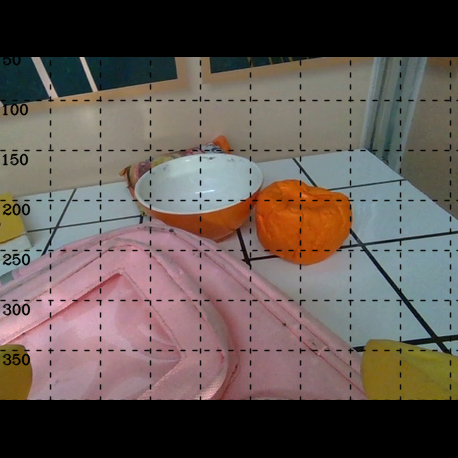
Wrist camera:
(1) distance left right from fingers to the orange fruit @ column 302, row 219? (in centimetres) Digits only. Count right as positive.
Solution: 8.6
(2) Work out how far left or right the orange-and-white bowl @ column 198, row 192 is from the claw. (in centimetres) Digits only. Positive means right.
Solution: 1.1
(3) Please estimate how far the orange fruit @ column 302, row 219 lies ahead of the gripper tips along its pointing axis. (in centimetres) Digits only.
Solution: 16.4
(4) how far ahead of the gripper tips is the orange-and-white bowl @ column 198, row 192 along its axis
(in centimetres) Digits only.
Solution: 26.7
